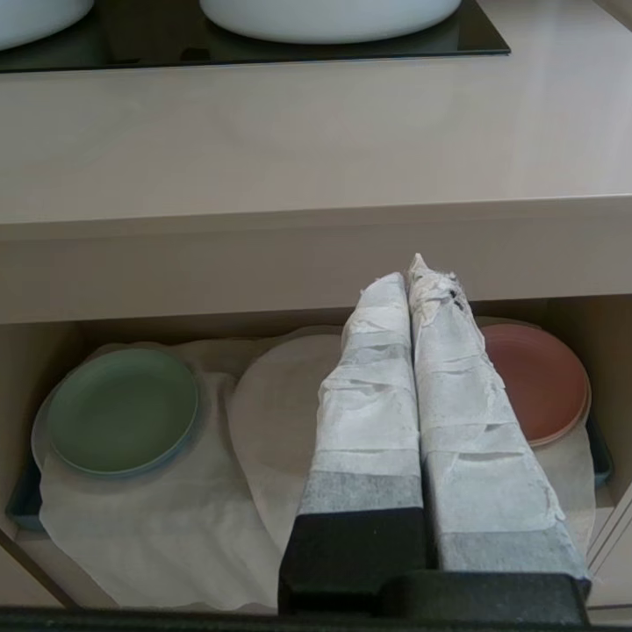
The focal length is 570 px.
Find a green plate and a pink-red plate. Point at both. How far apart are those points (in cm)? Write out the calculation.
Green plate: pixel (123, 406), depth: about 77.6 cm
Pink-red plate: pixel (540, 369), depth: about 75.0 cm
Offset in the image plane: about 56.9 cm
Depth offset = 77.6 - 75.0 = 2.6 cm
Total distance = sqrt(offset in the image plane^2 + depth offset^2) = sqrt(56.9^2 + 2.6^2) = 57.0 cm
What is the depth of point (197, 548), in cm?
70.6
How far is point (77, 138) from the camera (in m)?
0.45
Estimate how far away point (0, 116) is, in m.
0.48
